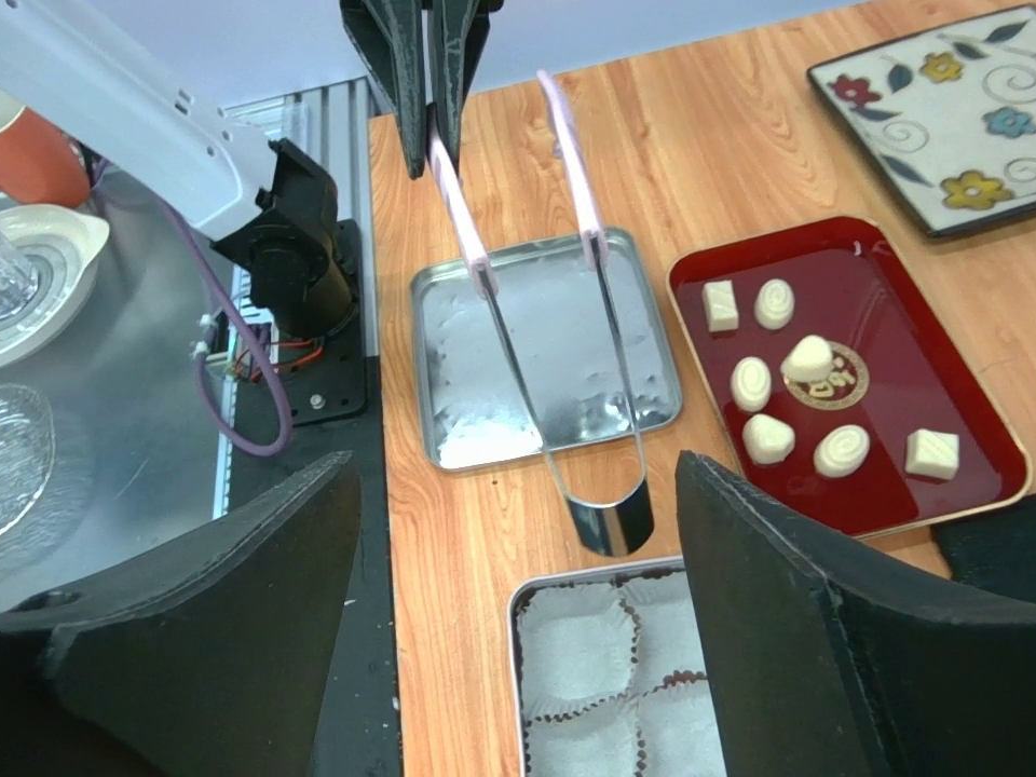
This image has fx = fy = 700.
**With the red tray at pixel [913, 390] as the fixed target, is the floral plate at pixel [1005, 125] moved down or up in the image?**
down

**Is the red tray at pixel [913, 390] under 10 cm wide?**
no

**For horizontal centring in the photo, must the floral plate at pixel [1005, 125] travel left or right?**
left

